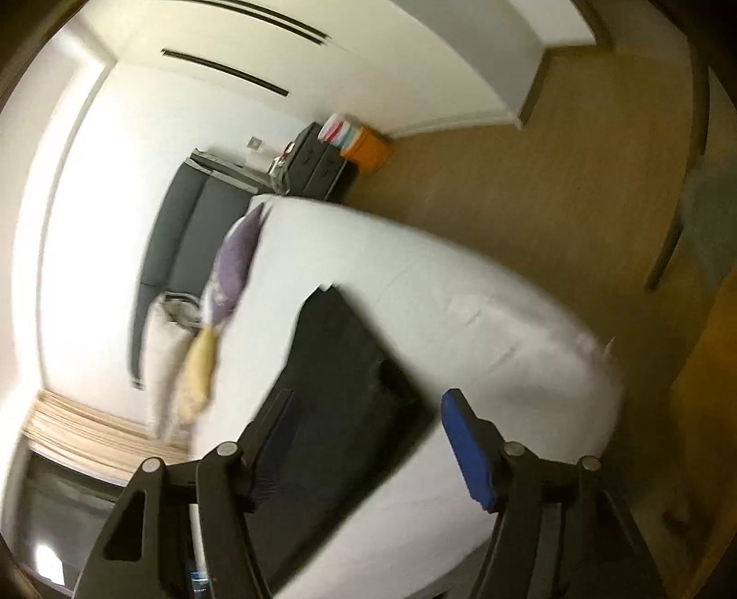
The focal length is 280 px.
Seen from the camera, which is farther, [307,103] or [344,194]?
[344,194]

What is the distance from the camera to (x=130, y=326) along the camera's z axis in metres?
2.029

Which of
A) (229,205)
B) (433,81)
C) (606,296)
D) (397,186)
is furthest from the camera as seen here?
(229,205)

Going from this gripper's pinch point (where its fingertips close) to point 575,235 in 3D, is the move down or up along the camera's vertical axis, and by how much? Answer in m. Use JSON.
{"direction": "up", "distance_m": 0.277}

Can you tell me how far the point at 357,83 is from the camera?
1128 mm

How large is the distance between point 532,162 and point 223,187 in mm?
2079

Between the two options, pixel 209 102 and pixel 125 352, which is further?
pixel 125 352

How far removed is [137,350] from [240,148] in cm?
206.4

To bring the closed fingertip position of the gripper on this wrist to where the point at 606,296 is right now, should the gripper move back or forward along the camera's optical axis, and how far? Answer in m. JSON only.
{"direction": "forward", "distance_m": 0.403}

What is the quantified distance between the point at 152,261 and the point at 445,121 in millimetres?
2369

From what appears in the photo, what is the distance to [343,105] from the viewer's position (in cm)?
143.4

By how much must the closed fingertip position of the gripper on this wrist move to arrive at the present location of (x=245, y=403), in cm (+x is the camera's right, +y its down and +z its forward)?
(-31.7, 17.8, 53.6)

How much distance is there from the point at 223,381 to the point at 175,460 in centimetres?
232.2

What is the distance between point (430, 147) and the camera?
4.408 feet

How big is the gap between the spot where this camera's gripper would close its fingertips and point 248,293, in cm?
102.2

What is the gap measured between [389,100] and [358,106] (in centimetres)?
28.8

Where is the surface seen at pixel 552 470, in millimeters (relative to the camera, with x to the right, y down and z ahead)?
(55, 45, 64)

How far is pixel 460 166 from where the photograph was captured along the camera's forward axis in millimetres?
1115

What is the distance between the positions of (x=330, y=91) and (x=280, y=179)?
2.417 ft

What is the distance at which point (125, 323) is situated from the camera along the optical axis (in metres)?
2.028

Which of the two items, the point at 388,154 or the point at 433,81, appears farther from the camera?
the point at 388,154

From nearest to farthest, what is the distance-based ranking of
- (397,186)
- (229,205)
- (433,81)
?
(433,81), (397,186), (229,205)

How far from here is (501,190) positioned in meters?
0.899

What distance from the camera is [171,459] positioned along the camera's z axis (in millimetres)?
2256

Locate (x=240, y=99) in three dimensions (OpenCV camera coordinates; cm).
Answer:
(-107.2, -183.8, 168.1)

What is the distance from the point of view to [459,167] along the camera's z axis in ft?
3.668

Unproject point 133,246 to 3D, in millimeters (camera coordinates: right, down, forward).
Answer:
(-2062, -641, 1825)
